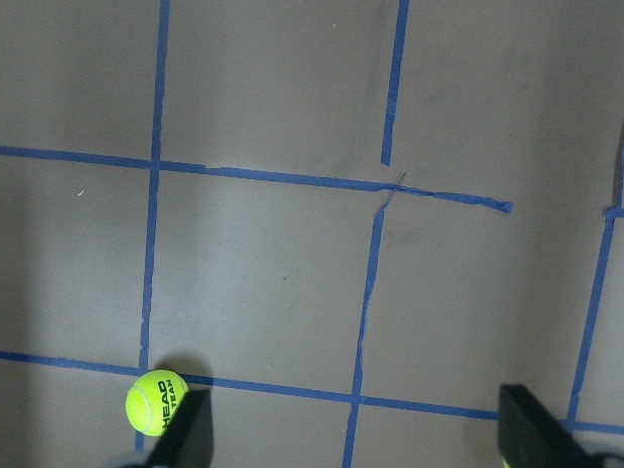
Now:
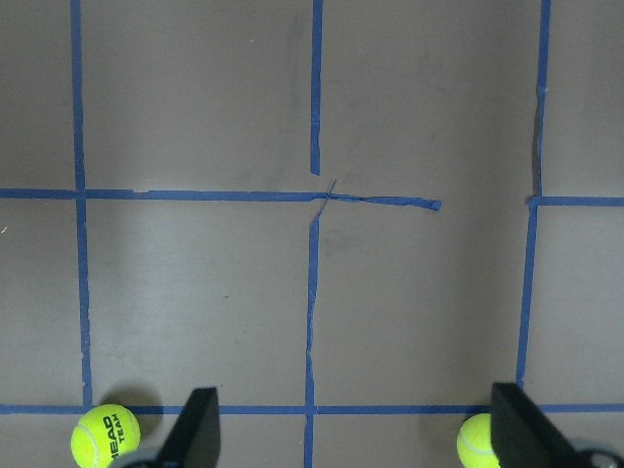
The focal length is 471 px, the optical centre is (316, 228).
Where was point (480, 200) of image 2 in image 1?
[554, 205]
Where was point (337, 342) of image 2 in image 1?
[390, 336]
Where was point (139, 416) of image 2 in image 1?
[190, 385]
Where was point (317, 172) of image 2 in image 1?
[387, 163]
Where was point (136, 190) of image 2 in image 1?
[208, 166]
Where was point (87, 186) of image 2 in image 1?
[162, 158]
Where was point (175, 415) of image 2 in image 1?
[224, 388]
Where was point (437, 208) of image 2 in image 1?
[507, 209]
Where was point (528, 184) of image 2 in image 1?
[607, 194]
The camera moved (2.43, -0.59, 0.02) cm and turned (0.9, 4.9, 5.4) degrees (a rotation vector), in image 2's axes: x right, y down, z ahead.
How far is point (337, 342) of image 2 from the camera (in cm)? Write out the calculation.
Same point in image 1: (390, 336)
Lens distortion: small
Corrected for the turn = (390, 336) rotated by (-0.9, -4.9, -5.4) degrees = (359, 337)
Shift in x = 359 - 337 = 22 px
Pixels from centre = 359 - 316 = 43 px
Depth = (focal length · move right - pixels from centre · move ahead) / shift = (471 · 2.43 - 43 · 0.02) / 22 = (1144.53 - 0.86) / 22 = 1143.67 / 22 = 52.0 cm
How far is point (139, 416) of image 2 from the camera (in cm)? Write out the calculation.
Same point in image 1: (190, 385)
Lens distortion: small
Corrected for the turn = (190, 385) rotated by (-0.9, -4.9, -5.4) degrees = (161, 411)
Shift in x = 161 - 139 = 22 px
Pixels from centre = 161 - 316 = -155 px
Depth = (focal length · move right - pixels from centre · move ahead) / shift = (471 · 2.43 - (-155) · 0.02) / 22 = (1144.53 - (-3.1)) / 22 = 1147.63 / 22 = 52.2 cm
